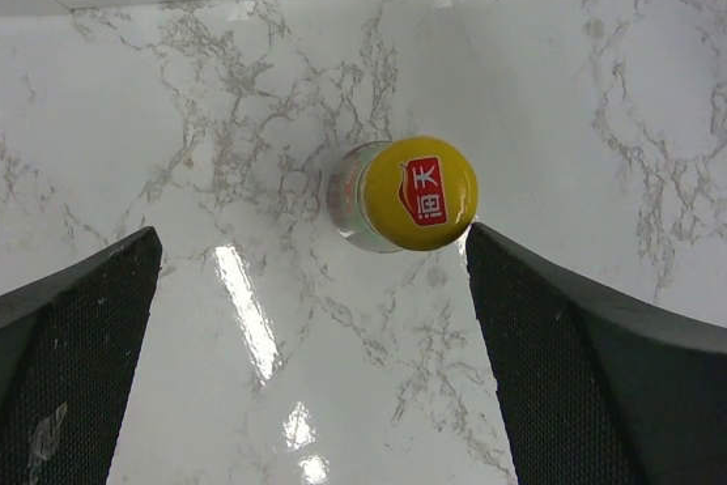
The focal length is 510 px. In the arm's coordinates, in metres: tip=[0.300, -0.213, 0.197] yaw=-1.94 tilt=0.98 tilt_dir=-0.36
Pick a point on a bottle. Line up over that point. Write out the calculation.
Bottle: pixel (403, 194)
Where the gripper would land: (319, 230)
Offset right in the picture ≈ 0.025 m
Offset up in the picture ≈ 0.012 m
Picture right, in the arm's axes = (cos(yaw), sin(yaw)) = (cos(-1.94), sin(-1.94)) = (-0.361, -0.933)
Picture up, in the arm's axes = (-sin(yaw), cos(yaw)) = (0.933, -0.361)
Move = offset right * picture right + offset up * picture up = 0.025 * (-0.361, -0.933) + 0.012 * (0.933, -0.361) = (0.002, -0.028) m
Goal = tip + move = (0.300, -0.213) + (0.002, -0.028) = (0.302, -0.241) m
Length of the move = sqrt(0.002^2 + (-0.028)^2) = 0.028 m
Lined up to begin with (within 0.02 m)? 0.028 >= 0.02, so no
